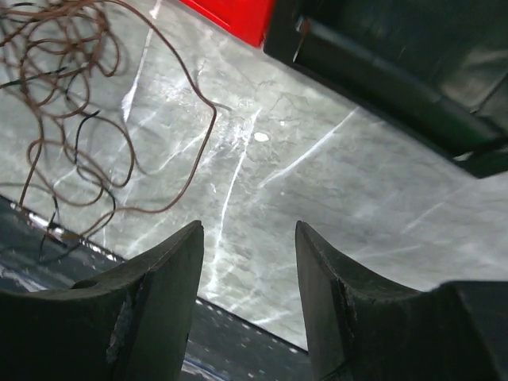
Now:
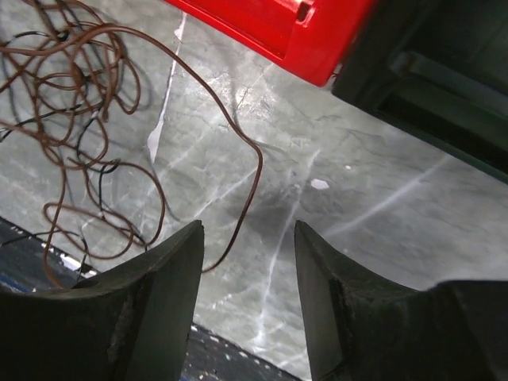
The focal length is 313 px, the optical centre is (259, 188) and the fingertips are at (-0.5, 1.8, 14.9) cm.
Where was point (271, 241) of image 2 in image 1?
[223, 189]
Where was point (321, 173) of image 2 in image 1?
[262, 128]
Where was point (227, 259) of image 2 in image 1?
[185, 207]
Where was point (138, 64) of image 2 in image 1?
[118, 37]
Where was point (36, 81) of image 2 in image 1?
[28, 43]
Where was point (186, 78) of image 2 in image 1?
[158, 50]
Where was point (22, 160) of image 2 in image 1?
[1, 121]
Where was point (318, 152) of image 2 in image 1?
[260, 110]
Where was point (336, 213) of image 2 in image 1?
[274, 161]
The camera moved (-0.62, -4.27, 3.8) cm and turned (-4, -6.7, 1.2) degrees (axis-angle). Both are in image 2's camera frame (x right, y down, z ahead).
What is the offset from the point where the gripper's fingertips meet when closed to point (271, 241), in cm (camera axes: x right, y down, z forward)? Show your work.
Same point in image 1: (223, 189)
Lens distortion: small
Without the rotation = (223, 189) rotated by (4, 6.7, -1.2) degrees = (260, 168)
Parallax in y = 168 - 241 = -73 px
Pixels from centre = 168 - 188 = -20 px
Depth = (focal length * move down - pixels from centre * move ahead) / parallax = (313 * (-4.27) - (-20) * 3.8) / (-73) = (-1336.51 - (-76)) / (-73) = -1260.51 / (-73) = 17.3 cm
Right of the camera = (x - centre x) * depth / focal length = (271 - 259) * 17.3 / 313 = 0.7 cm
Down from the camera = (y - centre y) * depth / focal length = (241 - 188) * 17.3 / 313 = 2.9 cm
Offset = (right, down, depth) - fingertips = (0.7, 2.9, 17.3) - (-0.5, 1.8, 14.9) = (1.2, 1.1, 2.4) cm
Between the fingers? no
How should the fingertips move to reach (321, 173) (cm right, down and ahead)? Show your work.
Same point in image 1: (262, 128)
Lens distortion: small
Without the rotation = (262, 128) rotated by (4, 6.7, -1.2) degrees = (298, 104)
Parallax in y = 104 - 173 = -69 px
Pixels from centre = 104 - 188 = -84 px
Depth = (focal length * move down - pixels from centre * move ahead) / parallax = (313 * (-4.27) - (-84) * 3.8) / (-69) = (-1336.51 - (-319.2)) / (-69) = -1017.31 / (-69) = 14.7 cm
Right of the camera = (x - centre x) * depth / focal length = (321 - 259) * 14.7 / 313 = 2.9 cm
Down from the camera = (y - centre y) * depth / focal length = (173 - 188) * 14.7 / 313 = -0.7 cm
Offset = (right, down, depth) - fingertips = (2.9, -0.7, 14.7) - (-0.5, 1.8, 14.9) = (3.4, -2.5, -0.2) cm
Between the fingers? no
